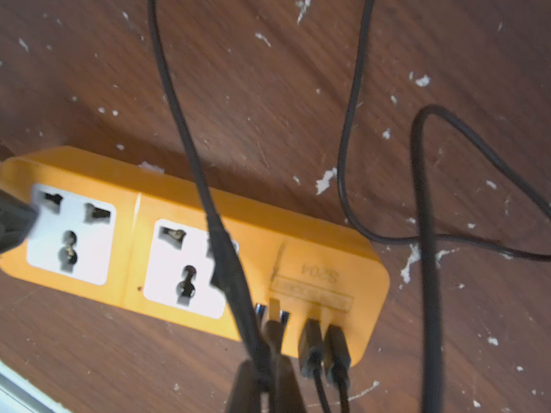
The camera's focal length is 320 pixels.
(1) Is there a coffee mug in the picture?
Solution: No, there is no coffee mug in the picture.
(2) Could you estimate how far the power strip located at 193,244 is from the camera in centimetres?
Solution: Its depth is about 12.2 centimetres.
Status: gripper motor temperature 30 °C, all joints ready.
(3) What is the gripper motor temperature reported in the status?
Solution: 30 °C
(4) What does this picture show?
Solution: It shows an orange-yellow power strip with white socket panels on a worn brown surface, with black cables around and across it.
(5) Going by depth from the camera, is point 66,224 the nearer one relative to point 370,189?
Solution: Yes.
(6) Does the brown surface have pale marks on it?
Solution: Yes, there are pale marks scattered over the brown surface.
